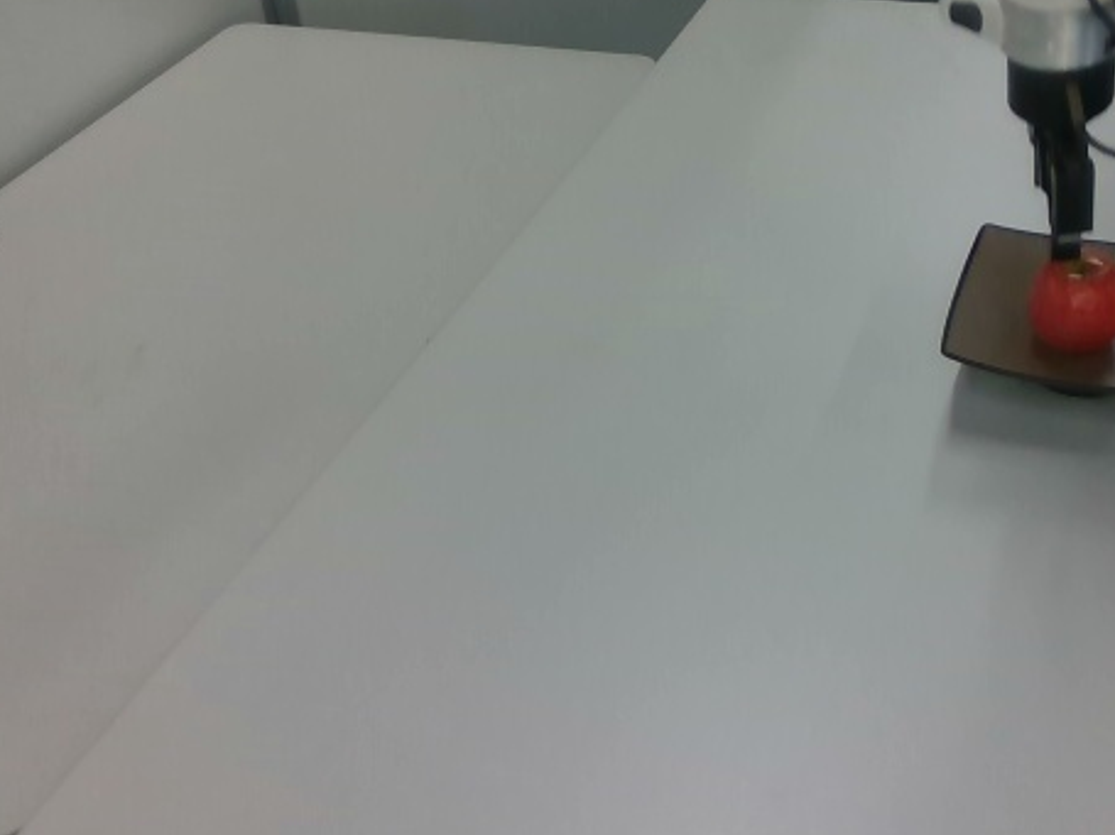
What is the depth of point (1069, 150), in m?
1.08
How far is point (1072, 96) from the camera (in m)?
1.05
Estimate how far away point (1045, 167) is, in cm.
110.5
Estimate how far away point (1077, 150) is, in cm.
107.9
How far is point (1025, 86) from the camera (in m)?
1.06
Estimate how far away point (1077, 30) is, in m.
1.00
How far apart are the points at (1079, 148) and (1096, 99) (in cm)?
3.8
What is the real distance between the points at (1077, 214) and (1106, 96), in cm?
8.8
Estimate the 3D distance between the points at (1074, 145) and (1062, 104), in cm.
4.0
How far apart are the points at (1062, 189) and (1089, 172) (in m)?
0.02
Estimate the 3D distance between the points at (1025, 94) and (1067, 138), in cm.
4.5
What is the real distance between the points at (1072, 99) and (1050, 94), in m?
0.02
